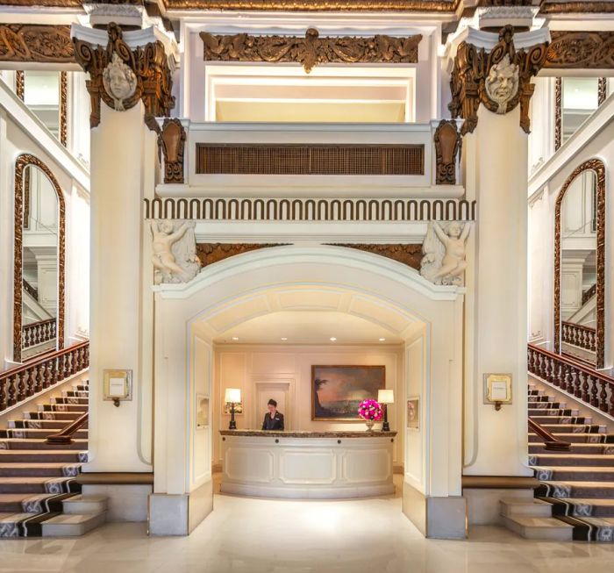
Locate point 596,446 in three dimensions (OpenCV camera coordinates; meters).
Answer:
(4.08, 2.25, 9.36)

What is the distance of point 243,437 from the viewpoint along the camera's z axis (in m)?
10.3

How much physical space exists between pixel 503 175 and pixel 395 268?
166 centimetres

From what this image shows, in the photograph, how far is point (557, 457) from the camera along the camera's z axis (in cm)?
887

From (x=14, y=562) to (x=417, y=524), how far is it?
14.0ft

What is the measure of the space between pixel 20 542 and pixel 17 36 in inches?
231

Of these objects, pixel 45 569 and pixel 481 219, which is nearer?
pixel 45 569

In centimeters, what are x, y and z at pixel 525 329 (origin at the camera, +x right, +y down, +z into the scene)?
(251, 49, 761)

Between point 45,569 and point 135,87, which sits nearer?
point 45,569

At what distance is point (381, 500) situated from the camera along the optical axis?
383 inches

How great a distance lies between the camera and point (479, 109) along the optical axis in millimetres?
7750

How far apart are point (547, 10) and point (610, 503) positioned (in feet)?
18.9

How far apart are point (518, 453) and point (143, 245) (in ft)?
16.0

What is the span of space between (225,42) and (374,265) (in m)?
3.40

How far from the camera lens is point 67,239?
46.0 ft

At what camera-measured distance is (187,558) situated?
6211 mm

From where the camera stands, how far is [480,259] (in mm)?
7609

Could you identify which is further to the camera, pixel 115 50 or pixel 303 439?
pixel 303 439

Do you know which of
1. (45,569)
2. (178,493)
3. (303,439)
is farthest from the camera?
(303,439)

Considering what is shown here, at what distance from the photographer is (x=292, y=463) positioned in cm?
995

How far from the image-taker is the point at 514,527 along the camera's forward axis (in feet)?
23.1

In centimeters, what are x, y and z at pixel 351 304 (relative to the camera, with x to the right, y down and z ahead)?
(54, 22, 816)

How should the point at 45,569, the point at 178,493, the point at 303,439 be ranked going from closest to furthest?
1. the point at 45,569
2. the point at 178,493
3. the point at 303,439
